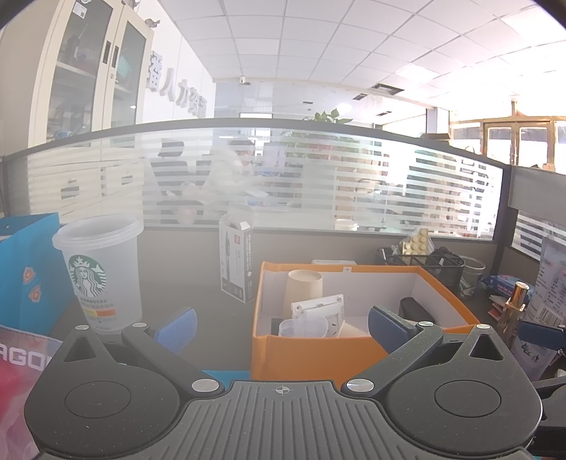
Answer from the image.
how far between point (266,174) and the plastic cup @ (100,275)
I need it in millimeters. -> Close to 344 mm.
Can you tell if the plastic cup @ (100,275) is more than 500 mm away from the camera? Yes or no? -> No
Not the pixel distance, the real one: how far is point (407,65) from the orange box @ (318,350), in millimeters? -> 4097 mm
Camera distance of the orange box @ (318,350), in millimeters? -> Roughly 247 mm from the viewpoint.
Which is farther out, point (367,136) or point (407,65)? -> My answer is point (407,65).
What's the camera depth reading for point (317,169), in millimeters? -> Its depth is about 495 mm.
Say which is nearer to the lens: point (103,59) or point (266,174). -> The nearer one is point (266,174).
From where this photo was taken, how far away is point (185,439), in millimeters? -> Around 40 mm.
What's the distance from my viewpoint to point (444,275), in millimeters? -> Approximately 459 mm.
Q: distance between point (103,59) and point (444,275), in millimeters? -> My estimate is 1349 mm.
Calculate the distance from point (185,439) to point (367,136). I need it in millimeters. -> approx 537 mm
